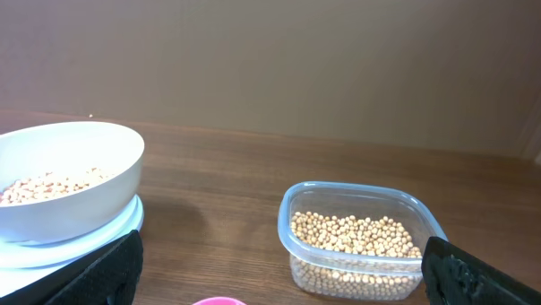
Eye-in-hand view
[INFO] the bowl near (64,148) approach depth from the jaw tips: 10 inches
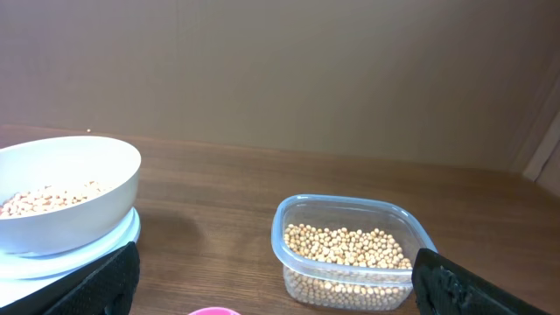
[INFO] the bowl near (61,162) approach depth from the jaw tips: 10 inches
